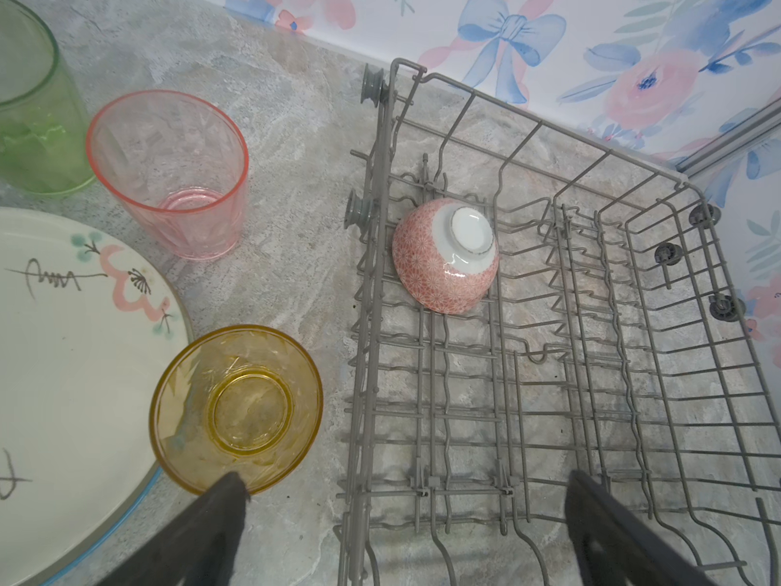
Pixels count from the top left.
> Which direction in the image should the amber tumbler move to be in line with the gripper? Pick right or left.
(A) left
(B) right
(B) right
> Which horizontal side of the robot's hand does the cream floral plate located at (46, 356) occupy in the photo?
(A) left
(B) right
(A) left
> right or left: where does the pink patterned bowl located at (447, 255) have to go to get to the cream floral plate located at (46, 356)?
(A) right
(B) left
(B) left
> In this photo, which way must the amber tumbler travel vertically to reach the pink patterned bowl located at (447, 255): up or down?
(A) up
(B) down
(A) up
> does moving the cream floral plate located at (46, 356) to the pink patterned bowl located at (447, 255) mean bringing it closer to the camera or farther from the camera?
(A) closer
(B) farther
(B) farther
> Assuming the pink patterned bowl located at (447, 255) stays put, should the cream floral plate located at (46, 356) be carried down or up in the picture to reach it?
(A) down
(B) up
(B) up
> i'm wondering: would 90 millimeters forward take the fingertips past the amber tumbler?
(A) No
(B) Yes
(A) No
